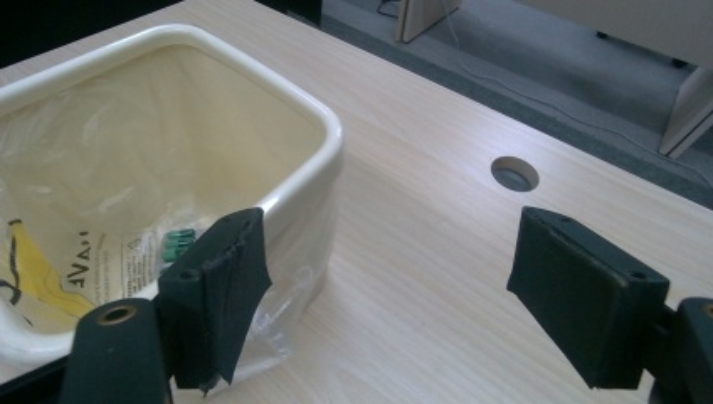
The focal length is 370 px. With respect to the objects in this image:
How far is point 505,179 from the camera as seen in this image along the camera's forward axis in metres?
0.380

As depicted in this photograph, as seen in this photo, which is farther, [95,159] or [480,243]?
[480,243]

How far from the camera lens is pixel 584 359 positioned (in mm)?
72

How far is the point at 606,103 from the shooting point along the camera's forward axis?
150.7 centimetres

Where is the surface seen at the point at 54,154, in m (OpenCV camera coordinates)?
(-0.176, -0.028, 0.211)

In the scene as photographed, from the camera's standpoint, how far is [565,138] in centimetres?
135.7

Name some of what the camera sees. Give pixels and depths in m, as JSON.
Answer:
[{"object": "loose plastic liner", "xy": [286, 310], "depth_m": 0.178}, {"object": "printed wrapper", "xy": [51, 278], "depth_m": 0.206}]

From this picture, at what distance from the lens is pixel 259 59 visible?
0.470m

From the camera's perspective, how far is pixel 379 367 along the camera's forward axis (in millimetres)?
254

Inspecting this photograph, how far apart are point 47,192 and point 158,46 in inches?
4.34

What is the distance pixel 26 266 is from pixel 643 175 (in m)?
1.597

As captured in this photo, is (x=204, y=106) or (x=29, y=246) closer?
(x=29, y=246)

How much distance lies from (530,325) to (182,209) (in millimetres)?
290

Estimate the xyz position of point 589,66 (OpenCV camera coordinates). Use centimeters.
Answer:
(107.3, -62.1, 166.6)

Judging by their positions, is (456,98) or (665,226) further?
(456,98)

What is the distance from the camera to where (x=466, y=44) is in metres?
1.705

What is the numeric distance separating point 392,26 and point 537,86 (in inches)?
28.48

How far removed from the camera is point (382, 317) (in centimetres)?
27.5
